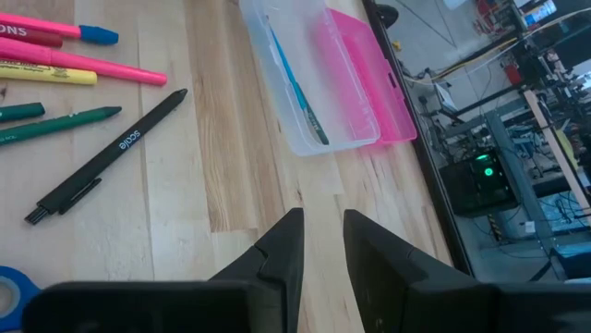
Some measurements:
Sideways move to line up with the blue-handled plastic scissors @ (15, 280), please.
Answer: Left 150 millimetres.
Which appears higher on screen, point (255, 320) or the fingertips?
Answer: The fingertips.
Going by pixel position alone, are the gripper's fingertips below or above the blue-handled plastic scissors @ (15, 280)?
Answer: Above.
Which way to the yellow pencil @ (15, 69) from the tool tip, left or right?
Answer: Left.
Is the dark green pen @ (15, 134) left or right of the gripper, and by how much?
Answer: Left 171 millimetres.
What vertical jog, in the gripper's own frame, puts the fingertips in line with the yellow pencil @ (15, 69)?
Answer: Up 48 millimetres.
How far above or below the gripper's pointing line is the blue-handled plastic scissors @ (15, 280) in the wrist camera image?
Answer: Down 48 millimetres.
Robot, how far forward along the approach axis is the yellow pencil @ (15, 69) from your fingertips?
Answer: 92 millimetres.
